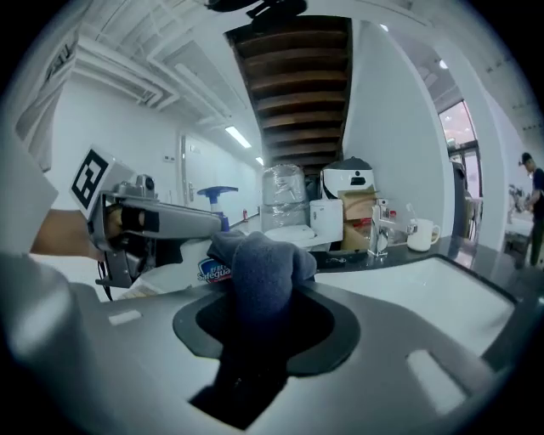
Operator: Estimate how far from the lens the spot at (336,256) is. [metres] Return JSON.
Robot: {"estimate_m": 0.36}
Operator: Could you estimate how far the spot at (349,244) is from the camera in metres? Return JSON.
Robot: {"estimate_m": 0.87}
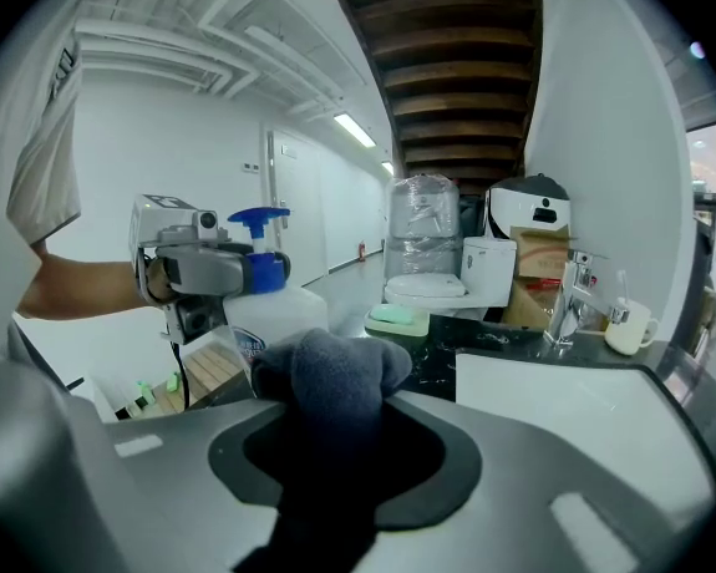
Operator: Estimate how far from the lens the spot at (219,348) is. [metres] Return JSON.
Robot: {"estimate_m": 1.38}
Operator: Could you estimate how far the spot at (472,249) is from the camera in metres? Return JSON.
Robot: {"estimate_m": 0.92}
